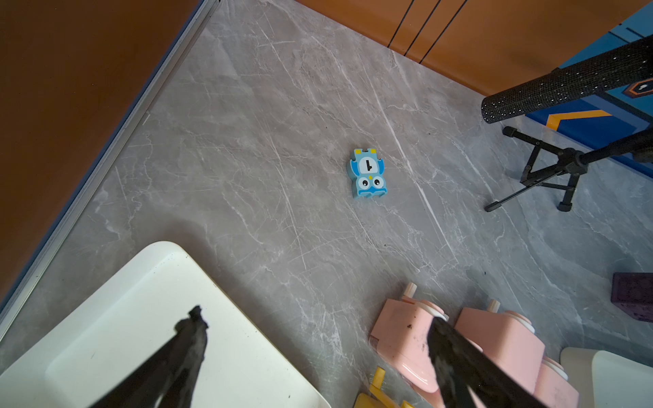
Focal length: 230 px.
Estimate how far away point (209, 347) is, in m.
0.260
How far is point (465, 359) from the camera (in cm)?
7.5
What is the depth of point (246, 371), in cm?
26.1
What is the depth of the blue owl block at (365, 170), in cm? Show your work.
True size ≈ 6.6 cm
Edges: (363, 151), (369, 197)
Size in the image = √((369 - 363)² + (197 - 151)²) = 46 px
Depth = focal length × true size / size in the image = 230 × 6.6 / 46 = 33.0 cm
